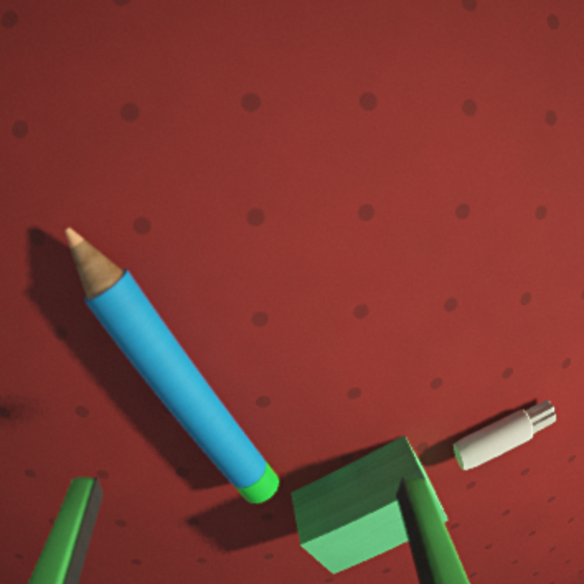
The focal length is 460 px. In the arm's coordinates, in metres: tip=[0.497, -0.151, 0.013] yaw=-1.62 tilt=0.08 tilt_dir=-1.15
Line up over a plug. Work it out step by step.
Plug: at (503, 434)
Where the gripper would land: (237, 356)
Offset right in the image: about 0.124 m
Offset up in the image: about -0.044 m
Image right, in the arm's axes = (cos(yaw), sin(yaw)) = (cos(-1.62), sin(-1.62)) = (-0.049, -0.999)
Image up, in the arm's axes = (-sin(yaw), cos(yaw)) = (0.999, -0.049)
Move = offset right * image right + offset up * image up = 0.124 * (-0.049, -0.999) + (-0.044) * (0.999, -0.049) = (-0.050, -0.122) m
Target = tip + move = (0.497, -0.151) + (-0.050, -0.122) = (0.447, -0.273) m
Length of the move = sqrt((-0.050)^2 + (-0.122)^2) = 0.132 m
Lined up before moving (within 0.02 m)? 0.132 >= 0.02, so no
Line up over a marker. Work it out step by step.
Marker: at (170, 370)
Where the gripper would land: (237, 356)
Offset right in the image: about -0.023 m
Offset up in the image: about 0.005 m, ignoring height (the point only appears below the landing spot because of the viewpoint)
Image right, in the arm's axes = (cos(yaw), sin(yaw)) = (cos(-1.62), sin(-1.62)) = (-0.049, -0.999)
Image up, in the arm's axes = (-sin(yaw), cos(yaw)) = (0.999, -0.049)
Move = offset right * image right + offset up * image up = -0.023 * (-0.049, -0.999) + 0.005 * (0.999, -0.049) = (0.006, 0.023) m
Target = tip + move = (0.497, -0.151) + (0.006, 0.023) = (0.503, -0.128) m
Length of the move = sqrt(0.006^2 + 0.023^2) = 0.024 m
Lined up before moving (within 0.02 m)? 0.024 >= 0.02, so no
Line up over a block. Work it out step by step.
Block: at (357, 507)
Where the gripper would land: (237, 356)
Offset right in the image: about 0.049 m
Offset up in the image: about -0.064 m
Image right, in the arm's axes = (cos(yaw), sin(yaw)) = (cos(-1.62), sin(-1.62)) = (-0.049, -0.999)
Image up, in the arm's axes = (-sin(yaw), cos(yaw)) = (0.999, -0.049)
Move = offset right * image right + offset up * image up = 0.049 * (-0.049, -0.999) + (-0.064) * (0.999, -0.049) = (-0.066, -0.046) m
Target = tip + move = (0.497, -0.151) + (-0.066, -0.046) = (0.431, -0.197) m
Length of the move = sqrt((-0.066)^2 + (-0.046)^2) = 0.080 m
Lined up before moving (within 0.02 m)? 0.080 >= 0.02, so no
